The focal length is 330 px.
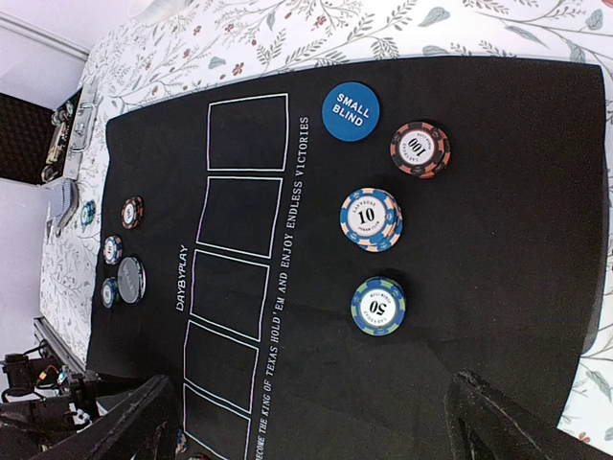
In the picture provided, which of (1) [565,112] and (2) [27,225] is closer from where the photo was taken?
(1) [565,112]

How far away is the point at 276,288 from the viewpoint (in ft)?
0.902

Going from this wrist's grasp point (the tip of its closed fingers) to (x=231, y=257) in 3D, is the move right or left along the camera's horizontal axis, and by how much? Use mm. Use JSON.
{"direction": "left", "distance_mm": 74}

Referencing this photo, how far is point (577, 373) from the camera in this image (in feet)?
0.505

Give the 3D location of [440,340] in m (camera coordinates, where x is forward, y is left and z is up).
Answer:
(0.206, -0.092, -0.078)

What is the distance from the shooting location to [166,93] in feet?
1.315

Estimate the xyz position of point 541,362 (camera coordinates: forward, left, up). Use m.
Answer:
(0.168, -0.157, -0.090)

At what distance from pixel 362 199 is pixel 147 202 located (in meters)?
0.291

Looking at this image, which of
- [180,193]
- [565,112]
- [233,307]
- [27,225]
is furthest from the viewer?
[27,225]

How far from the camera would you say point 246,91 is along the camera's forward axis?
295mm

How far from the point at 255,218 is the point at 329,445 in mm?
212

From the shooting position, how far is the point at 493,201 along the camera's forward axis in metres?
0.198

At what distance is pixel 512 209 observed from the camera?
0.191m

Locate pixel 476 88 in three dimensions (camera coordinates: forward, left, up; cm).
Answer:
(20.3, -12.4, 10.2)

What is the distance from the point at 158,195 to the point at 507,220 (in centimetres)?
36.6

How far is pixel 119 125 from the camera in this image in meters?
0.407

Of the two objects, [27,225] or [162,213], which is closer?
[162,213]

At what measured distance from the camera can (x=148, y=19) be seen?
0.400 metres

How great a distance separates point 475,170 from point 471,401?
17.1 cm

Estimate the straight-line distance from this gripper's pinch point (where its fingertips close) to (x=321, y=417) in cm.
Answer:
18.2

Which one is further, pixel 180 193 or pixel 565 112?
pixel 180 193

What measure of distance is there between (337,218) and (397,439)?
18.2cm

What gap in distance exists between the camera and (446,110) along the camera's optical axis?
216 mm

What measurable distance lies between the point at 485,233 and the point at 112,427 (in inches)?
8.78

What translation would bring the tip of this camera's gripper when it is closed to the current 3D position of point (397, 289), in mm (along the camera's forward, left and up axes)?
(121, -59, 11)

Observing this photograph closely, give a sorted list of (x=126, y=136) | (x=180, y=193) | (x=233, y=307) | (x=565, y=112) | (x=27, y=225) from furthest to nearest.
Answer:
(x=27, y=225) → (x=126, y=136) → (x=180, y=193) → (x=233, y=307) → (x=565, y=112)

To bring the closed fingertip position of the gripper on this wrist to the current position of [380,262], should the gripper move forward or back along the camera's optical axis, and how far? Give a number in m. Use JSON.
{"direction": "forward", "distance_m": 0.140}
